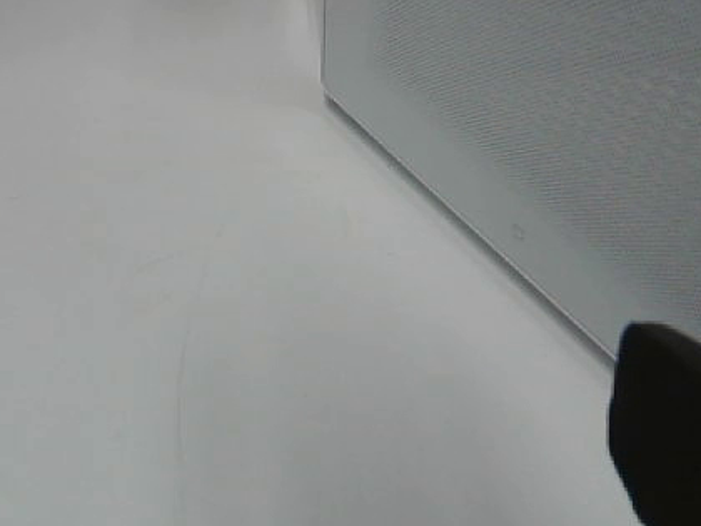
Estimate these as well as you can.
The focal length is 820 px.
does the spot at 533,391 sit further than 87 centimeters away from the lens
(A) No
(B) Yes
A
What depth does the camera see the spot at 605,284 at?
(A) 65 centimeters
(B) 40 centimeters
B
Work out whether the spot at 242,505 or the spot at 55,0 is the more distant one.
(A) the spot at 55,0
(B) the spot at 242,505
A
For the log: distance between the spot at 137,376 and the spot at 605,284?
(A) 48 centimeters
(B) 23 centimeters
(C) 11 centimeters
B
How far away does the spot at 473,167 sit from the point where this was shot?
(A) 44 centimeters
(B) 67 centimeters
A
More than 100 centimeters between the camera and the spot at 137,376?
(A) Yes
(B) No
B
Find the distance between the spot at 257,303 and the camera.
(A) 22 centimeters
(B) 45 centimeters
B
